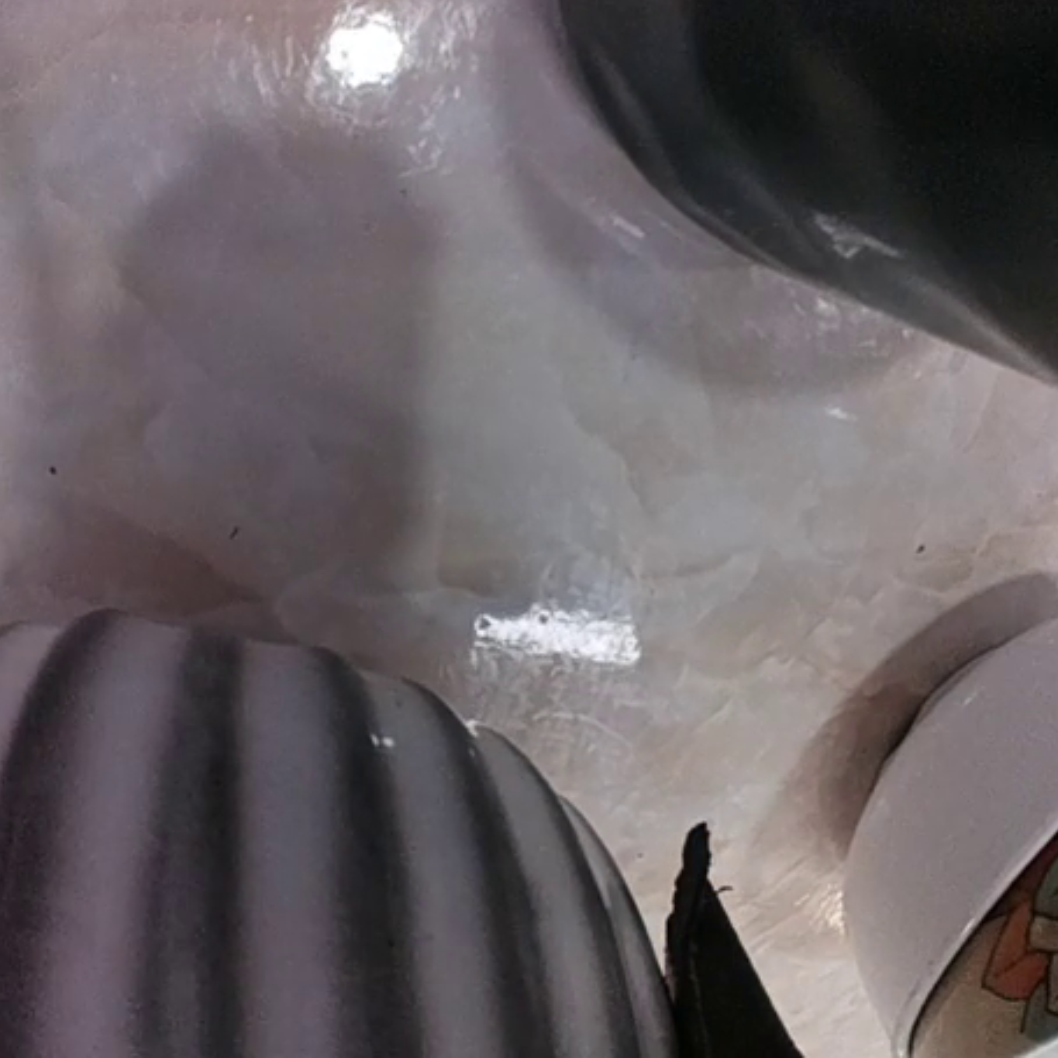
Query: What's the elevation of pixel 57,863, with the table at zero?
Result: Its height is 6.1 cm.
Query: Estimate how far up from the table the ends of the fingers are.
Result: The tips are 3.8 cm up.
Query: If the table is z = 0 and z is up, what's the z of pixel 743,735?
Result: It's 0.0 cm up.
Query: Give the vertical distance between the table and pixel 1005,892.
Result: It's 5.3 cm up.
